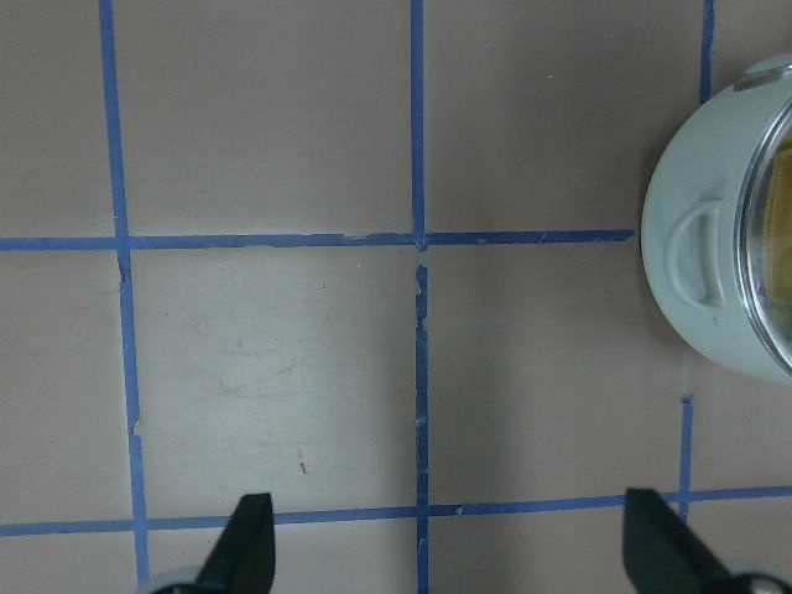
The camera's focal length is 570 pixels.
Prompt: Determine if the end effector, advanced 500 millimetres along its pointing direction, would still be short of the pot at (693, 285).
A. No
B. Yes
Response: A

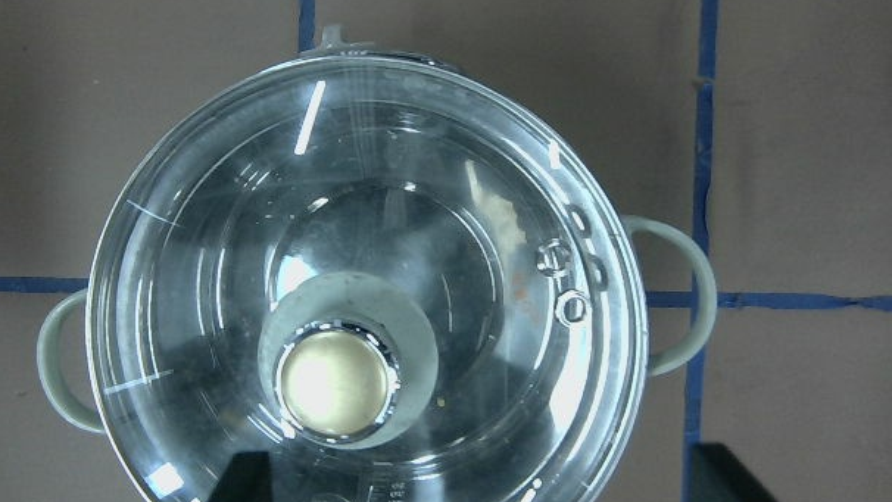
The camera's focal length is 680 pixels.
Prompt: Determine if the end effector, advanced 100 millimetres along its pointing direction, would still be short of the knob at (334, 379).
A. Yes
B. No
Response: B

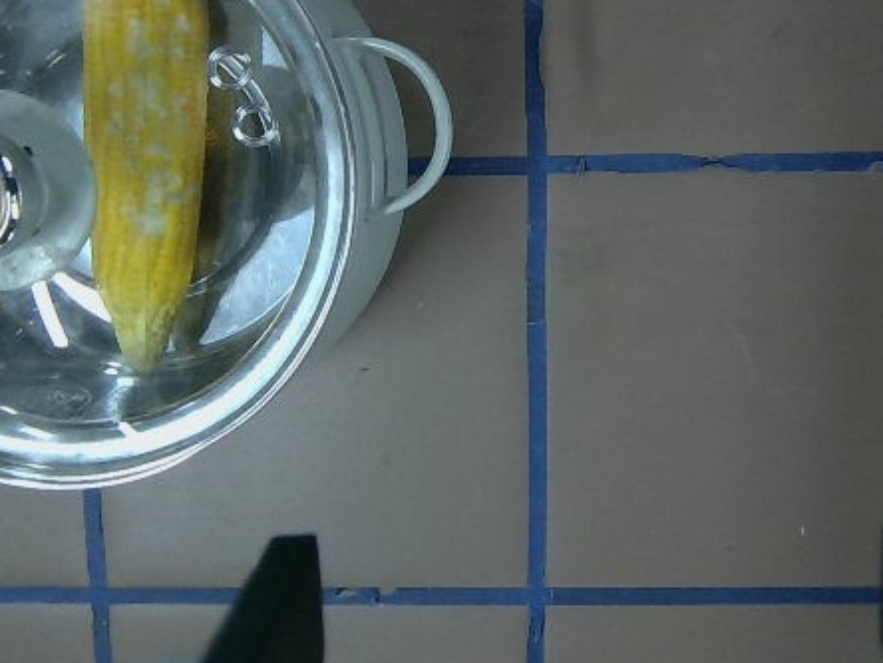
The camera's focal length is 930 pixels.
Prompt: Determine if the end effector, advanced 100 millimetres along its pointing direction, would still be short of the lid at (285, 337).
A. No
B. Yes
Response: B

